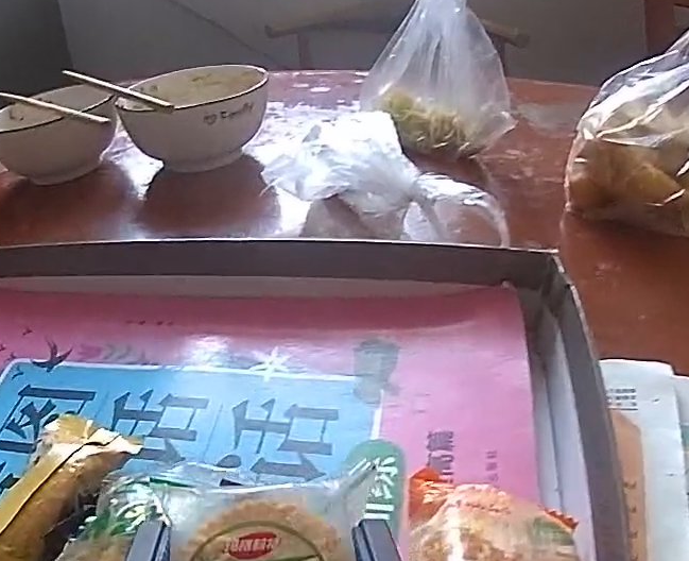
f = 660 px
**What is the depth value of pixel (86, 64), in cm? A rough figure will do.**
129 cm

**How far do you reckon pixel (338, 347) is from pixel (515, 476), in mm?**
93 mm

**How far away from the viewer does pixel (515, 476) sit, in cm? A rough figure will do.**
20 cm

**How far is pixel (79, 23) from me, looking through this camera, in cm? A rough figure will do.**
124 cm

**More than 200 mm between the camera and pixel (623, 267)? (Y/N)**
Y

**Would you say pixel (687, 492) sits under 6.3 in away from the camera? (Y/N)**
N

